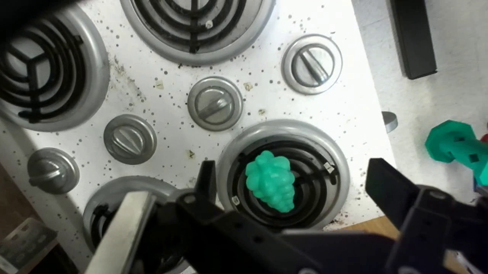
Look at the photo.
(1) the spot where the round knob at (129, 134) is: what camera-relative move (left/right, up/down, forward/back) gets the burner at (199, 31) there? Use centimetres.
Solution: left by 7.3 cm, down by 8.8 cm, forward by 3.4 cm
(2) Where is the burner vertically in the frame compared to the bumpy green toy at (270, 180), up or down?
Solution: up
(3) Considering only width, is the round knob too wide to pass between fingers opened to 9 cm?
Solution: nope
(4) Which side of the image would the round knob move toward on its way to the bumpy green toy, the left or the right?
Solution: right
